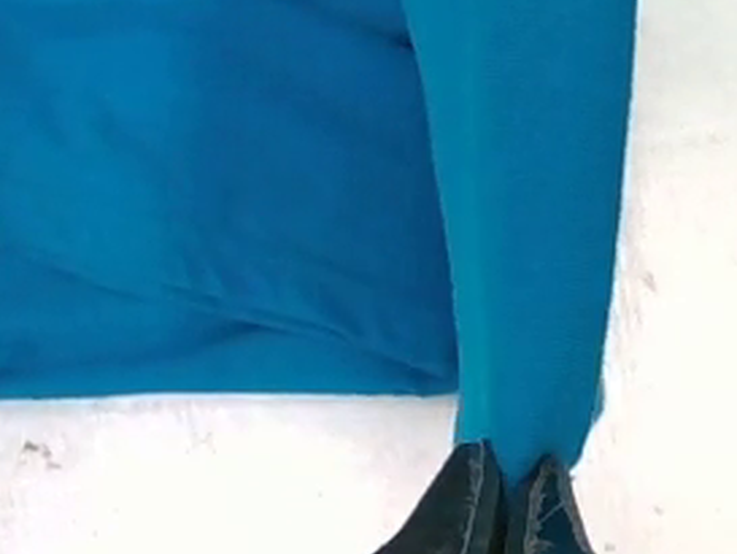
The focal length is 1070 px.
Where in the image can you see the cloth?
(516, 458)

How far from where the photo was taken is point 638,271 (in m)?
0.344

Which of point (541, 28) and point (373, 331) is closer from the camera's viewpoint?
point (541, 28)

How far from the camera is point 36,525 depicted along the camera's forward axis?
0.342 metres

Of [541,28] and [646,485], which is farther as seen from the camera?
[646,485]

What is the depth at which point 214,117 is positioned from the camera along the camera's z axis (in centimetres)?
33.2

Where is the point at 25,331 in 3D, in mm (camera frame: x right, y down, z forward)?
(-97, 16, 323)

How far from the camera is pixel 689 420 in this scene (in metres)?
0.346

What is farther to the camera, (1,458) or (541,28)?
(1,458)

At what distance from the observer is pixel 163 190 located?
32.7 centimetres

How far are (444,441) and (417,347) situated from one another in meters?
0.035

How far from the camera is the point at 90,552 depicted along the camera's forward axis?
1.124ft

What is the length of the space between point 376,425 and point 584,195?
0.203 metres

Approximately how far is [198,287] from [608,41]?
0.201 m

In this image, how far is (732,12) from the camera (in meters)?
0.342

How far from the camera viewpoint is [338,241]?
33.7 centimetres

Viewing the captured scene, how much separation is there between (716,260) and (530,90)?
0.711 ft

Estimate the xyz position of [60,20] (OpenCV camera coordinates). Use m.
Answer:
(-0.085, -0.072, 0.325)
